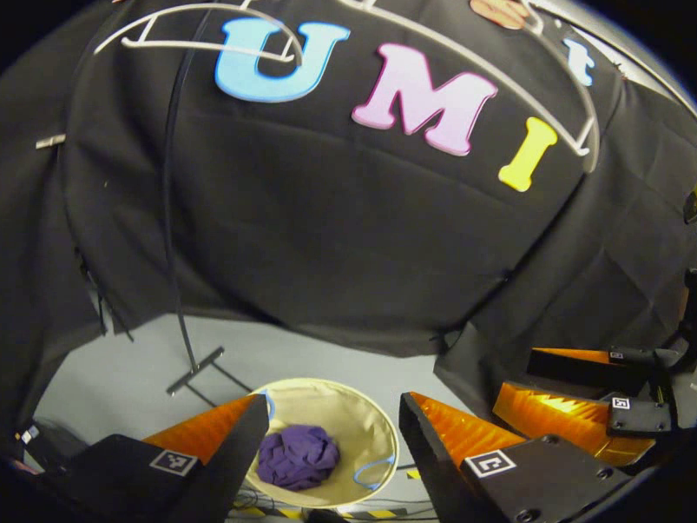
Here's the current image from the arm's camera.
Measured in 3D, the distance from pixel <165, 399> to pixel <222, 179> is 0.894 meters.
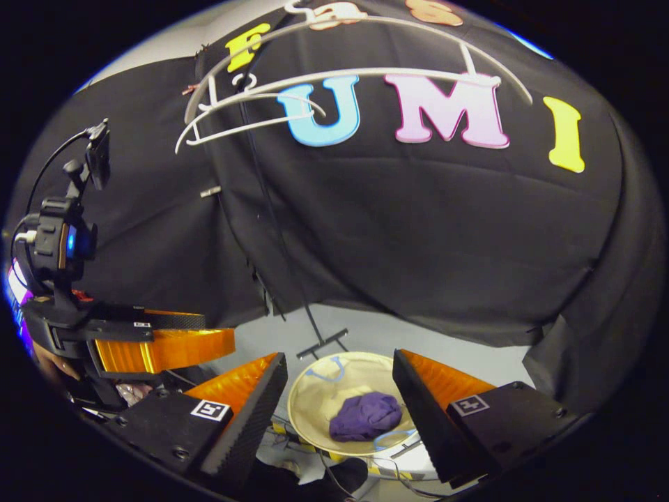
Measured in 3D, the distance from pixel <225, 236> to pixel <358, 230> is 0.696 meters.
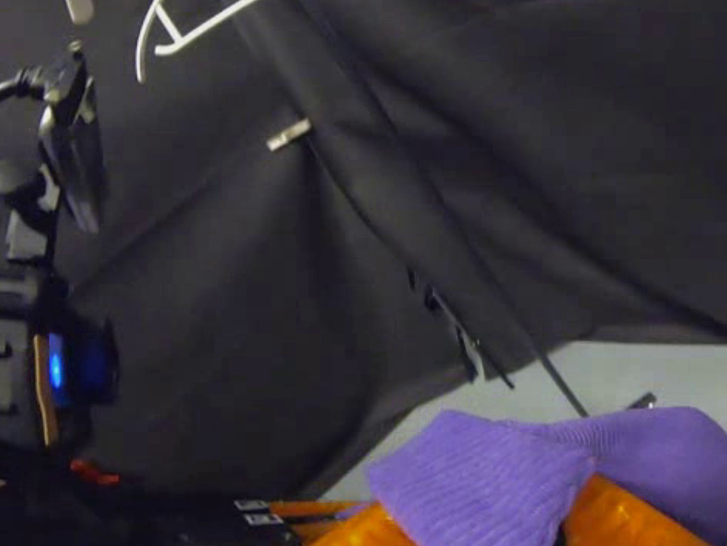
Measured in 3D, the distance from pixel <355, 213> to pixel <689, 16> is 0.857 meters.
